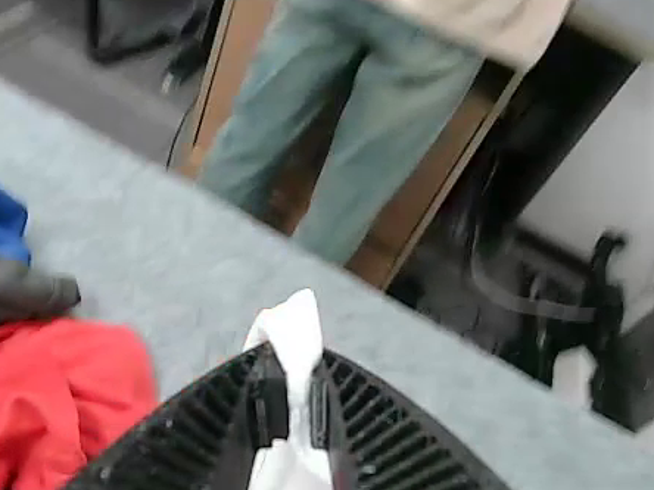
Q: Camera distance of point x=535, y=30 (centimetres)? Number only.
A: 84.1
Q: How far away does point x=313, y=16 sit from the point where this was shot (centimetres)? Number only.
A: 92.0
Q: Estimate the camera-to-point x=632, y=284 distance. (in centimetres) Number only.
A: 157.2
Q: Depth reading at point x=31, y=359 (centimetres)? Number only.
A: 41.9
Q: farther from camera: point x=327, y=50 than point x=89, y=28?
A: No.
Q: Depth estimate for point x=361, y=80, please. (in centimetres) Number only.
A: 96.7
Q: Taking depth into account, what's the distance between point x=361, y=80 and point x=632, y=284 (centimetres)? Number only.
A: 95.4
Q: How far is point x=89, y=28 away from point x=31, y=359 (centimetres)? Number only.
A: 159.5
